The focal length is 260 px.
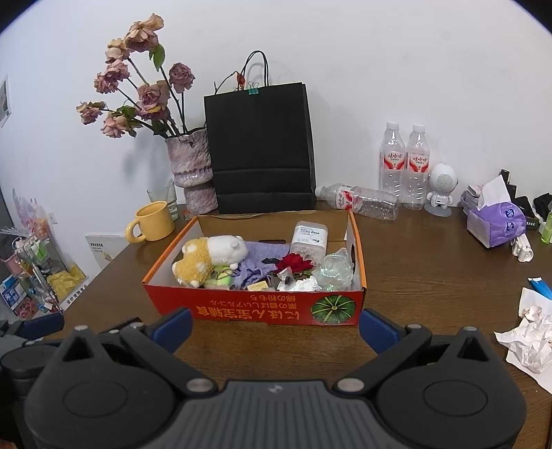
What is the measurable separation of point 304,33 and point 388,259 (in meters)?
0.579

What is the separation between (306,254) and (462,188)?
0.534 metres

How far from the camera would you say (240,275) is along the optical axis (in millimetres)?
434

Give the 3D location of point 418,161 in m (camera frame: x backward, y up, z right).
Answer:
(-0.537, 0.215, 0.348)

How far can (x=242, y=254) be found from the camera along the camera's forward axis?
1.436 feet

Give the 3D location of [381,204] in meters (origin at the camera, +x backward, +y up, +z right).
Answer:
(-0.570, 0.106, 0.249)

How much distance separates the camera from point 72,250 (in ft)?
4.251

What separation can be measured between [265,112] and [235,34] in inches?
10.99

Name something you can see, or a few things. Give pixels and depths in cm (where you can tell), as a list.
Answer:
- yellow-and-white plush toy (210, 257): 43.8 cm
- purple tissue pack (497, 221)
- orange cardboard box (242, 309): 35.1 cm
- white jar (309, 238): 46.0 cm

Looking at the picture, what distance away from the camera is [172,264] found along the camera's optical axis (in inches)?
17.45

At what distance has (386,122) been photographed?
56.0 cm

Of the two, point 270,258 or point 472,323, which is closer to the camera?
point 472,323

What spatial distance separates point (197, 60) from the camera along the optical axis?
0.566m

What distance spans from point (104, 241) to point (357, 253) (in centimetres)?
125.3

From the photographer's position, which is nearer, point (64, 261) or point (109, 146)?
point (109, 146)

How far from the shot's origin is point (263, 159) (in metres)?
0.588

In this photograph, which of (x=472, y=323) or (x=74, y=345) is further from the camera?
(x=472, y=323)

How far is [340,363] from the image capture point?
29.6 centimetres
